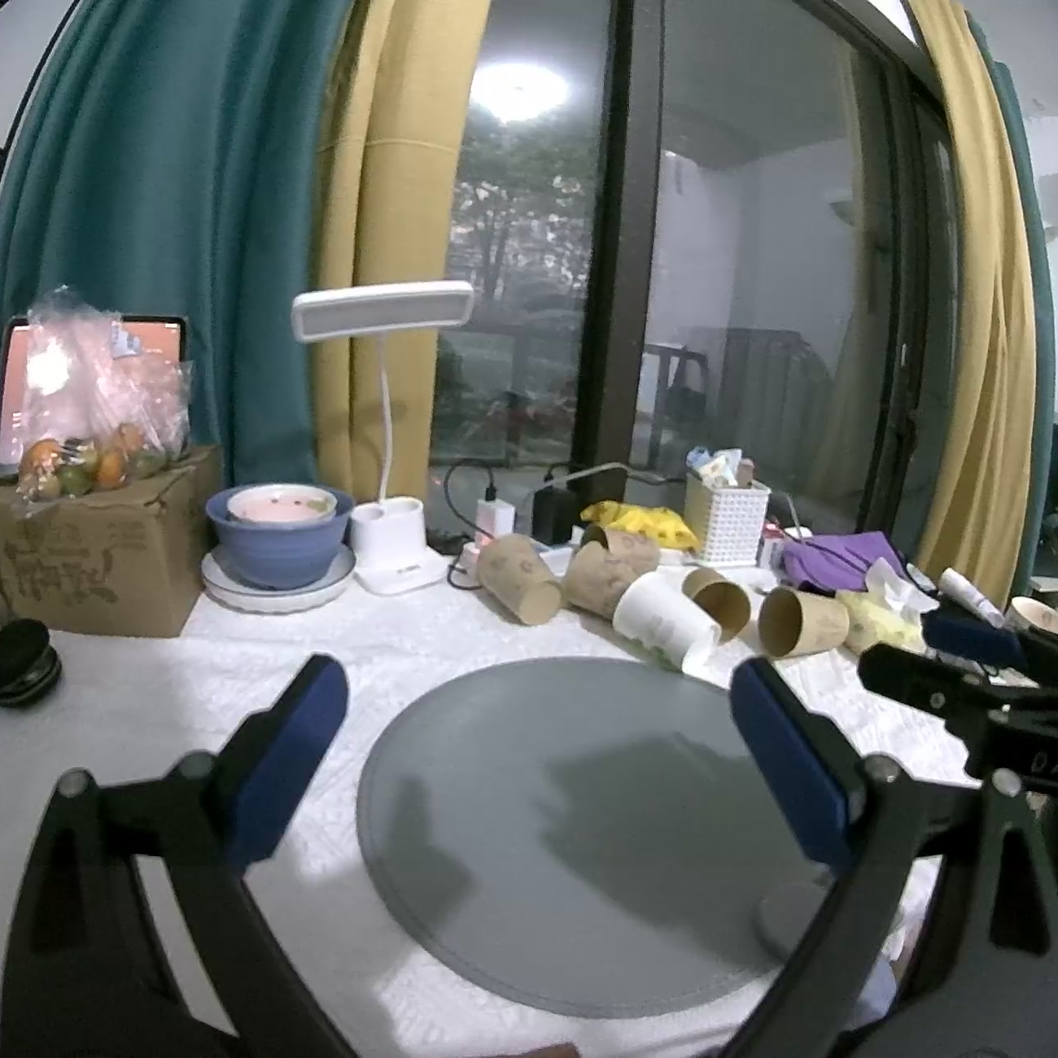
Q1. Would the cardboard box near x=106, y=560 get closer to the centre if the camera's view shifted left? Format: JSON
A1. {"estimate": "yes"}

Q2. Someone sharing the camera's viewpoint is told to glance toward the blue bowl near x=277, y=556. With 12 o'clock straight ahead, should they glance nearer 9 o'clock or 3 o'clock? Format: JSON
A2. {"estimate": "9 o'clock"}

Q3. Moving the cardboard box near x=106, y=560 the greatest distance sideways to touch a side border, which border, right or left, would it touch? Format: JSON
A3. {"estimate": "right"}

